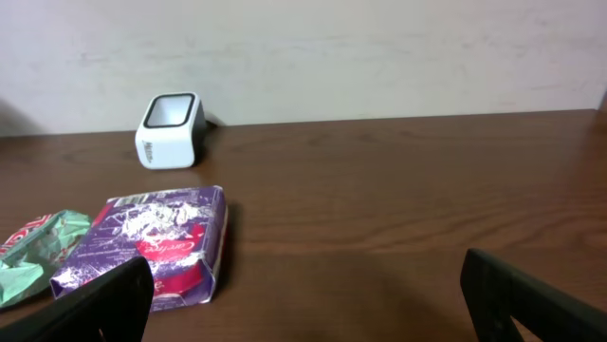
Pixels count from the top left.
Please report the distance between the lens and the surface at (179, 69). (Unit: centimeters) 57.0 centimeters
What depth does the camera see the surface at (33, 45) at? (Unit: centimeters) 55.0 centimeters
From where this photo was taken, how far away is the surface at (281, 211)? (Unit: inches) 15.1 inches
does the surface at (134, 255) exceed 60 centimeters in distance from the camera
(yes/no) no
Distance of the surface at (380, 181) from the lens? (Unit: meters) 0.427 meters
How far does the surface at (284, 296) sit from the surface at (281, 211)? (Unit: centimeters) 12.3 centimeters
